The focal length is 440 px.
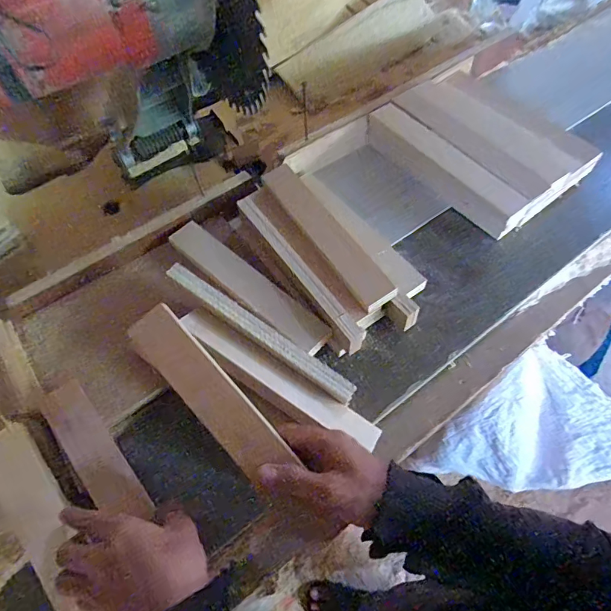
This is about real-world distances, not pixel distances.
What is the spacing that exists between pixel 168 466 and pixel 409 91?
0.593 meters

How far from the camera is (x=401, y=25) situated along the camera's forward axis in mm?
820

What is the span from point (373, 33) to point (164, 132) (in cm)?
45.6

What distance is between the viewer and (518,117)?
0.638 m

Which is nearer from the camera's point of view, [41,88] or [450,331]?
[41,88]

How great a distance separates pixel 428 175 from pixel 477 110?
0.466 ft

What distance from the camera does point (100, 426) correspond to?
0.446 metres

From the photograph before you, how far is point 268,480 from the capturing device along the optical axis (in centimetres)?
34.6

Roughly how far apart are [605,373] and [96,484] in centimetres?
90.4

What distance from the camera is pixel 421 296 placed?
543 millimetres

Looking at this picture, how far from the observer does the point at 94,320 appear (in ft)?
1.728

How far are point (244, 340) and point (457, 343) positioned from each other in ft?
0.824

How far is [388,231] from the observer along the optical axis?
2.018ft

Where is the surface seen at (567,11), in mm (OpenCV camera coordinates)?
(646, -725, 1082)

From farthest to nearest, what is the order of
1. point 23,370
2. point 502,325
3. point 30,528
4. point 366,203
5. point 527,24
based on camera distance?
point 527,24, point 366,203, point 502,325, point 23,370, point 30,528

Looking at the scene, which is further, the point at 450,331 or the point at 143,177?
the point at 143,177

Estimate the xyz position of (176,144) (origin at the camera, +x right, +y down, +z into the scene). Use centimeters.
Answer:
(-19.5, -24.3, 66.1)

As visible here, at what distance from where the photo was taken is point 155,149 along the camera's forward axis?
0.647m

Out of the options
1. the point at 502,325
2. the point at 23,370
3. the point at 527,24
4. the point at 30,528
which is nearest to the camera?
the point at 30,528

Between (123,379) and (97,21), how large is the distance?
0.352 m

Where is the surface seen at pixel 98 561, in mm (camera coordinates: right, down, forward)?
(-150, 186, 317)

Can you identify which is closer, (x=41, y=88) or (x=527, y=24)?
(x=41, y=88)

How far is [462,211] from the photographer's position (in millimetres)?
589
